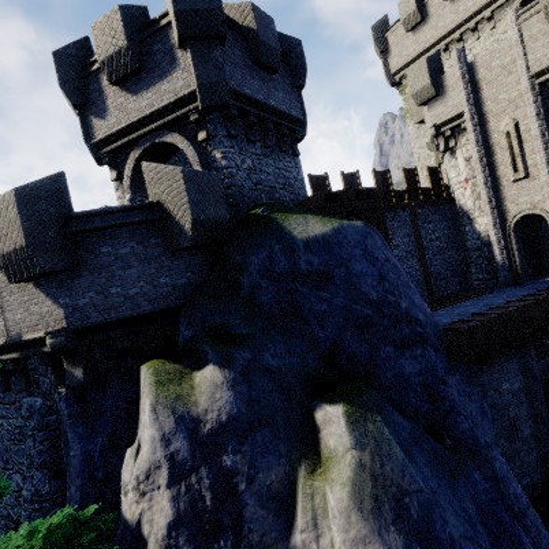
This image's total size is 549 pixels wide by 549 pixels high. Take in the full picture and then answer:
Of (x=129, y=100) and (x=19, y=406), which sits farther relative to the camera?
(x=129, y=100)

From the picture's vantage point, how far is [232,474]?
8.15 m

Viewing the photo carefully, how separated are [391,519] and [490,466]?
4.12 meters

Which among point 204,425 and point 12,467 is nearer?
point 204,425

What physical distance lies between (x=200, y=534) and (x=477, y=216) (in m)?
18.8

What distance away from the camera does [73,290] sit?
10.3 metres

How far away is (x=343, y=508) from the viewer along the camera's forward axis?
7.51 meters

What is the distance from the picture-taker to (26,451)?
1150cm

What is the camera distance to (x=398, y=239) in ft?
68.2

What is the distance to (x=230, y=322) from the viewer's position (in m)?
9.98

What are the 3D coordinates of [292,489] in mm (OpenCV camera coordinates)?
(371, 4033, 8113)

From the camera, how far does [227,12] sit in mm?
14763

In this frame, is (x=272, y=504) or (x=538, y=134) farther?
(x=538, y=134)

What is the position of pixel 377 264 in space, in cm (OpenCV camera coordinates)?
(287, -28, 1181)

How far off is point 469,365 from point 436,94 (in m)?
14.5

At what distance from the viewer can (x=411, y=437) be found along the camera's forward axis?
8.50m

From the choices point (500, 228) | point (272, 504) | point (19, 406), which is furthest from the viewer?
point (500, 228)

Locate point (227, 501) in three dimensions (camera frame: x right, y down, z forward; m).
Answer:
(-0.83, 4.14, 7.98)

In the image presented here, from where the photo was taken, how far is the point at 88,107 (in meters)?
15.3

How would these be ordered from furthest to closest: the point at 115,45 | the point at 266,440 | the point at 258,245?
the point at 115,45
the point at 258,245
the point at 266,440

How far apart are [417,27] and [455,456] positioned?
26040 mm

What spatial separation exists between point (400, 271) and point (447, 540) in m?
7.08

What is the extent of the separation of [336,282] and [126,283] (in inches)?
200
